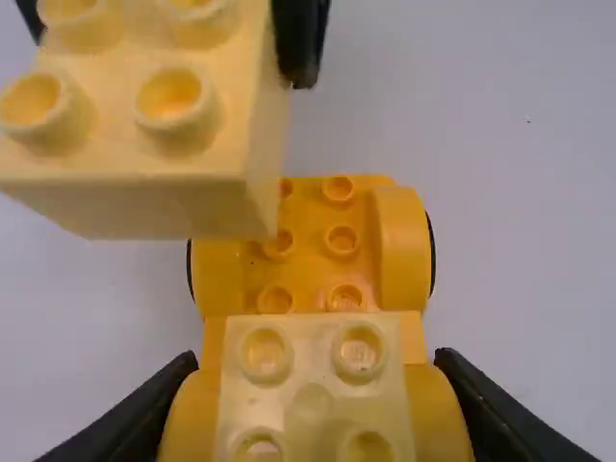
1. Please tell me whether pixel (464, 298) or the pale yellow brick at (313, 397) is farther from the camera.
I think pixel (464, 298).
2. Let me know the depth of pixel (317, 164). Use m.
I'd say 0.139 m.
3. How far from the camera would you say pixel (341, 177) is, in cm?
Approximately 10.2 cm.
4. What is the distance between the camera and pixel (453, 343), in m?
Roughly 0.105 m from the viewpoint.
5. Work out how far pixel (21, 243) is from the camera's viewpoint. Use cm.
About 13.0 cm from the camera.
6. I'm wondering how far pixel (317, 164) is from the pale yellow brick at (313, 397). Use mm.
~93 mm
